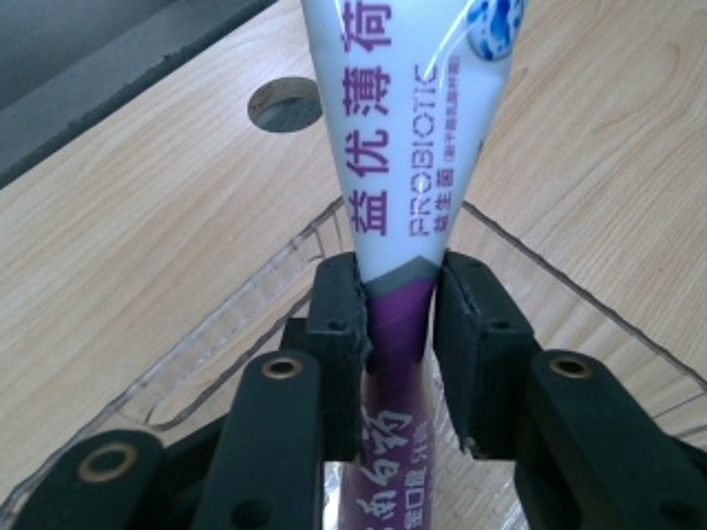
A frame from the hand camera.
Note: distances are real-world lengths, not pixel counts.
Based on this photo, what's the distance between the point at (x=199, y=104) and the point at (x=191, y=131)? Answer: That's roughly 0.022 metres.
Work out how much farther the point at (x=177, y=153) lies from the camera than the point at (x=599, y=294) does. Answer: Something like 0.061 metres.
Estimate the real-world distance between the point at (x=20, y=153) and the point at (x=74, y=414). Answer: roughly 1.202 metres
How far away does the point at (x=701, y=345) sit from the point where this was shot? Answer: Looks like 0.202 metres.
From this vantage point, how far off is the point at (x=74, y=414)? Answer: Roughly 0.206 metres.
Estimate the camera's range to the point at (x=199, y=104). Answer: About 0.297 metres.
